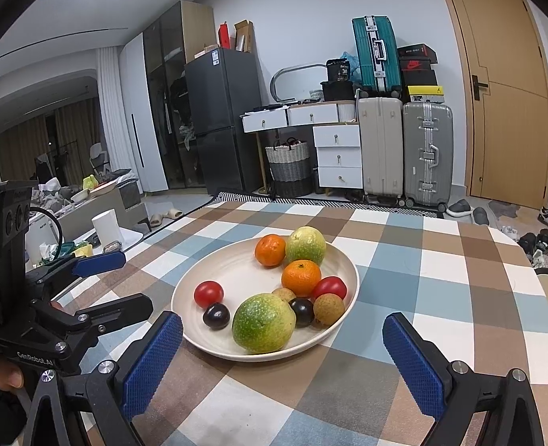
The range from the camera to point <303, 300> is 20.7 centimetres.
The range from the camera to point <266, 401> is 14.5 centimetres.
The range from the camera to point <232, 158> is 217.3 centimetres.
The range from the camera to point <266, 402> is 14.5 centimetres.
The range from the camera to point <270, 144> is 231.5 centimetres.
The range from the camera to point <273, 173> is 206.1 centimetres.
